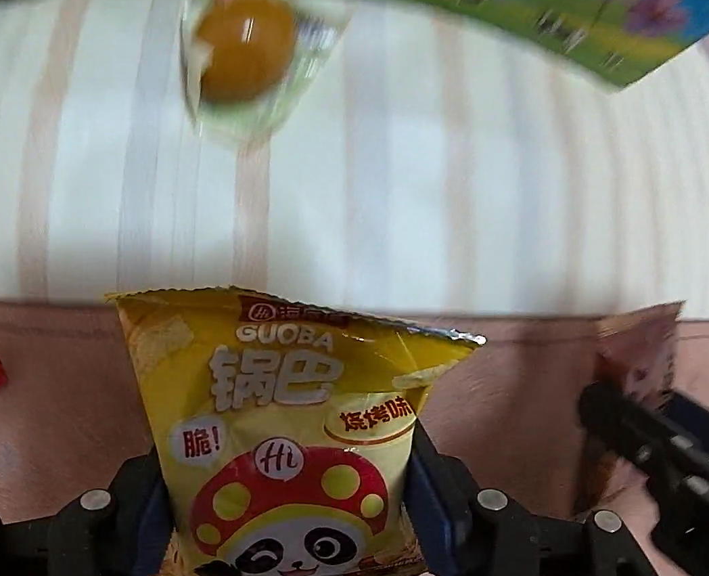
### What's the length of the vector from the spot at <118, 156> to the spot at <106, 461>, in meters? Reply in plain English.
The straight-line distance between the spot at <118, 156> and the spot at <106, 461> is 0.143 m.

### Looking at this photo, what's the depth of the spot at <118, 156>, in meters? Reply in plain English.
The distance from the camera to the spot at <118, 156> is 0.152 m.

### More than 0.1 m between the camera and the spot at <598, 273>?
yes

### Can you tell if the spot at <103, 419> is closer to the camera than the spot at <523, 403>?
yes

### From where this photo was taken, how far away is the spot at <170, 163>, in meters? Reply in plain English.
The z-distance from the camera to the spot at <170, 163> is 0.158 m.

